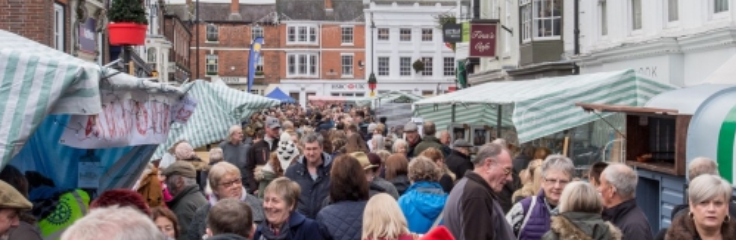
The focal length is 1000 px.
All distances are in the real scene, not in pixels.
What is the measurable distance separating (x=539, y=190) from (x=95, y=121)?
11.4 ft

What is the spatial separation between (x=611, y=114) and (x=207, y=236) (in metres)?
8.94

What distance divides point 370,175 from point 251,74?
892 inches

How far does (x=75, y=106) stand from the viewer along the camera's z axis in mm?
6317

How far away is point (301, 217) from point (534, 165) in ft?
10.6

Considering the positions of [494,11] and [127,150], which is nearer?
[127,150]

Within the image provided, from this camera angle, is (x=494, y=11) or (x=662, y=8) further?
(x=494, y=11)

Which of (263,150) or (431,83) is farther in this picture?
(431,83)

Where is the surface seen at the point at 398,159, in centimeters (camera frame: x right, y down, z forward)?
(30, 38, 953)

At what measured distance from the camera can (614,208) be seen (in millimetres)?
6652

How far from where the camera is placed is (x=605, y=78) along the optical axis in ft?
41.5

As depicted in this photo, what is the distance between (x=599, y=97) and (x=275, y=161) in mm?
4219

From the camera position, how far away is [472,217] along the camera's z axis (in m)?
6.11

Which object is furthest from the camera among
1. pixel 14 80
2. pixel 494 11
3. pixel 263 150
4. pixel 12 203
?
pixel 494 11

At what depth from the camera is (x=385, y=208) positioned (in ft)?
19.9

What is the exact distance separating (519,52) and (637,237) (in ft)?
57.4

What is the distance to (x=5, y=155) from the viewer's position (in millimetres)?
6179

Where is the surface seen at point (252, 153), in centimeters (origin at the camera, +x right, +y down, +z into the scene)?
(-168, 50, 1479)

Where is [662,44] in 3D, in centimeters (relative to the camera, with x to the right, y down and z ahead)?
(481, -123, 1604)

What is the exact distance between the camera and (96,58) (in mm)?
19821

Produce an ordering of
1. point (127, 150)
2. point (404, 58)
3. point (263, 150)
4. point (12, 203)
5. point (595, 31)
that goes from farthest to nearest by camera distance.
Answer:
point (404, 58), point (595, 31), point (263, 150), point (127, 150), point (12, 203)

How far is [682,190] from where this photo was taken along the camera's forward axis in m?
9.99

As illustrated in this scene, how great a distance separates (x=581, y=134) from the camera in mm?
16190
